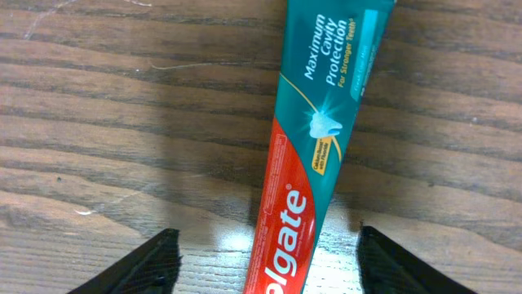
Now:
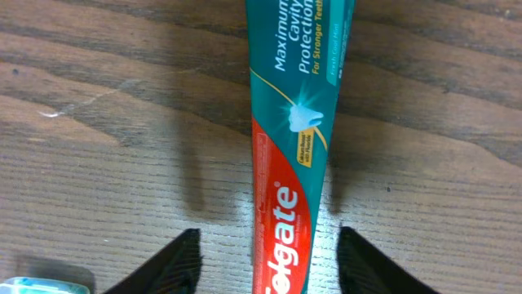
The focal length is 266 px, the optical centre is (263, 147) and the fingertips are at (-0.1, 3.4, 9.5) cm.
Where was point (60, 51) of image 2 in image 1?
[96, 162]
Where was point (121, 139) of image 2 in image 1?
[142, 232]
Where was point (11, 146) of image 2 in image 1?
[49, 240]
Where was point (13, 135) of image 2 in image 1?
[51, 230]
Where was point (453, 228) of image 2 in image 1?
out of view
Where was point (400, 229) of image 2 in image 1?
out of view
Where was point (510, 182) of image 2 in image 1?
[509, 265]
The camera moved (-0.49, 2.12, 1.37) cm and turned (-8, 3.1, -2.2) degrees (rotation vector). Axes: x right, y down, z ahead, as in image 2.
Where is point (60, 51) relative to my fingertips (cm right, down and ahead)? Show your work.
Match in image 1: (96, 162)
Lens distortion: small
Corrected for the turn = (96, 162) rotated by (8, -3.1, 2.2) degrees = (75, 118)
Disparity in y = 118 − 51 = 67 px
Pixels from centre = 118 − 147 = -29 px
Depth = (focal length × move down − pixels from centre × move ahead) ÷ disparity = (266 × 2.12 − (-29) × 1.37) ÷ 67 = (563.92 − (-39.73)) ÷ 67 = 603.65 ÷ 67 = 9.0 cm
Right of the camera = (x − centre x) × depth ÷ focal length = (60 − 263) × 9.0 ÷ 266 = -6.9 cm
Down from the camera = (y − centre y) × depth ÷ focal length = (51 − 147) × 9.0 ÷ 266 = -3.2 cm
From the fingertips = (right, down, depth) − fingertips = (-6.9, -3.2, 9.0) − (-0.1, 3.4, 9.5) = (-6.8, -6.6, -0.5) cm
Would the fingertips close on that exact spot? no
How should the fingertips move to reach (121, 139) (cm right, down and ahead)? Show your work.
Match in image 1: (142, 232)
Lens distortion: small
Corrected for the turn = (142, 232) rotated by (8, -3.1, 2.2) degrees = (126, 189)
Disparity in y = 189 − 139 = 50 px
Pixels from centre = 189 − 147 = 42 px
Depth = (focal length × move down − pixels from centre × move ahead) ÷ disparity = (266 × 2.12 − 42 × 1.37) ÷ 50 = (563.92 − 57.54) ÷ 50 = 506.38 ÷ 50 = 10.1 cm
Right of the camera = (x − centre x) × depth ÷ focal length = (121 − 263) × 10.1 ÷ 266 = -5.4 cm
Down from the camera = (y − centre y) × depth ÷ focal length = (139 − 147) × 10.1 ÷ 266 = -0.3 cm
From the fingertips = (right, down, depth) − fingertips = (-5.4, -0.3, 10.1) − (-0.1, 3.4, 9.5) = (-5.3, -3.7, 0.6) cm
Would the fingertips close on that exact spot? no
